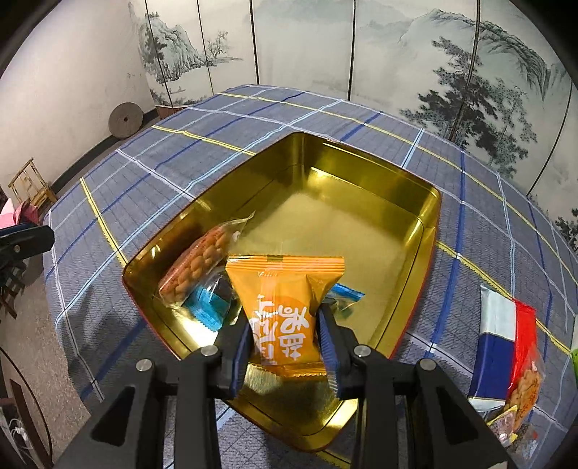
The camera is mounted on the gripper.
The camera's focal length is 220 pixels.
**Question:** How far is the orange snack packet at column 285, row 289 from where the picture was taken?
**Answer:** roughly 10.6 centimeters

**Question:** Given 40 centimeters, is point column 161, row 223 nearer the camera than that? Return a boolean.
**Answer:** true

**Question:** For this image, is the camera closer to point column 201, row 147 or not, when compared with point column 305, row 328? Return a boolean.
**Answer:** false

**Question:** How much distance separates the camera from point column 263, row 121?
**Answer:** roughly 36.1 centimeters

**Question:** Which of point column 169, row 166 and point column 396, row 266 is at the greater distance from the camera?
**Answer:** point column 169, row 166

**Question:** Along the viewing direction, how far away is point column 404, row 141?
**Answer:** roughly 32.4 centimeters

**Question:** I need the actual distance from point column 396, row 266 to the orange snack packet at column 285, row 289, not the on-screen one.
**Answer:** roughly 12.7 centimeters

